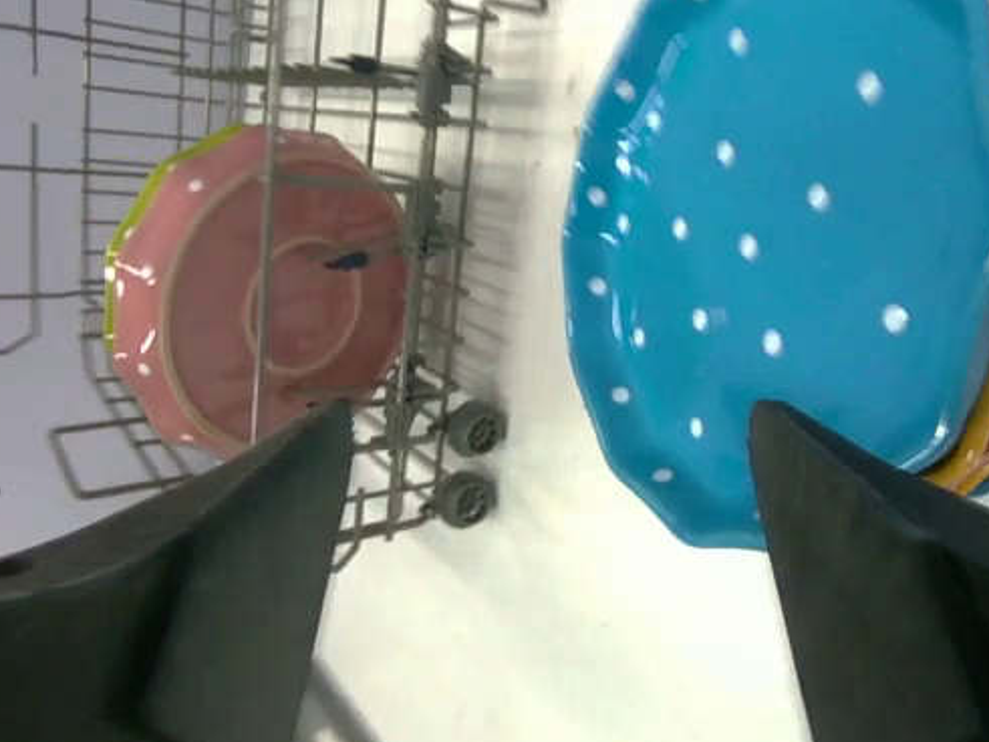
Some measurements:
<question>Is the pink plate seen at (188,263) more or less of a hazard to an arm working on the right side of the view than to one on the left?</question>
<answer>Less</answer>
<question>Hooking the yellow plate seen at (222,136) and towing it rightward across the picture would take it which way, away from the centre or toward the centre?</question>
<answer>Toward the centre</answer>
